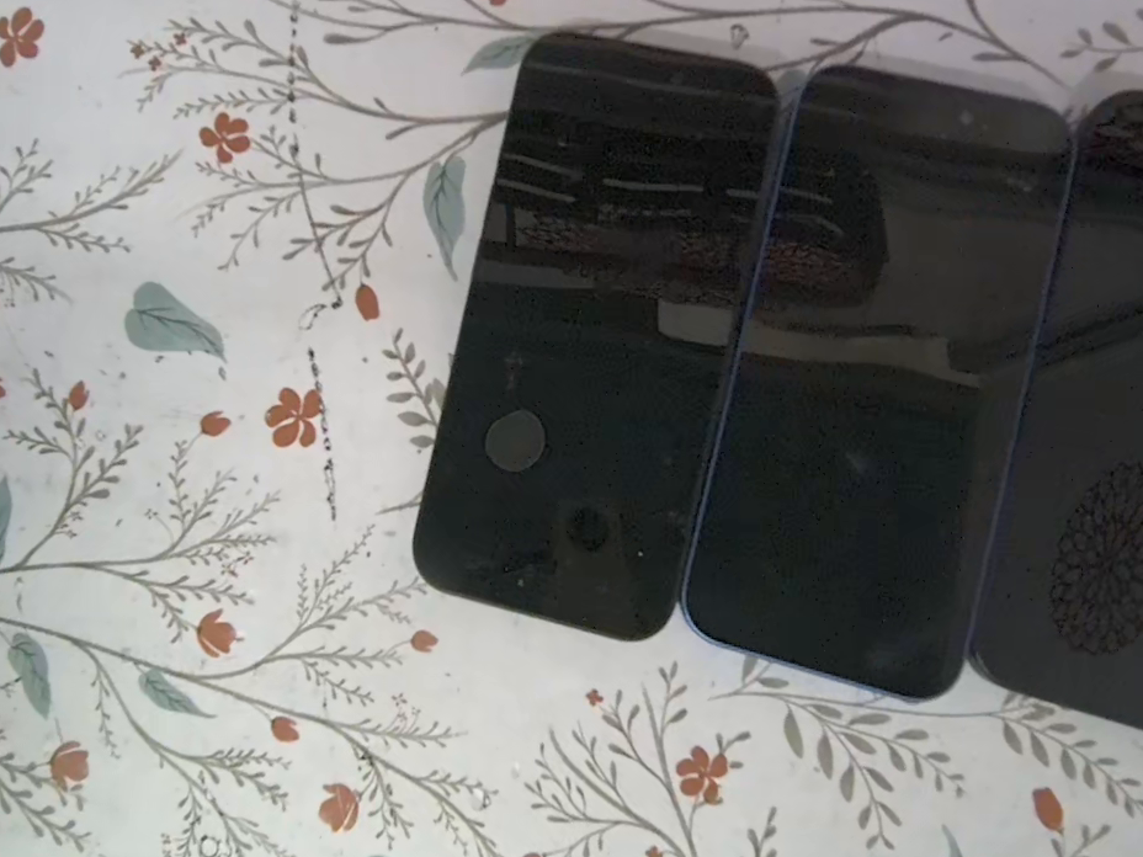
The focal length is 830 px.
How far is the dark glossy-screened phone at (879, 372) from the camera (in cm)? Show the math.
Actual span: about 14.8 cm
Endpoints: (814, 669), (943, 84)
Span in pixels = sqrt((943 - 814)^2 + (669 - 84)^2) = 599 px
Distance from the camera = focal length * actual span / span in pixels = 830 * 14.8 / 599 = 20.5 cm
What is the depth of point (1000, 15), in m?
0.230
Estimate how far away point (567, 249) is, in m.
0.228
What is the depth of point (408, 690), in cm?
22.8
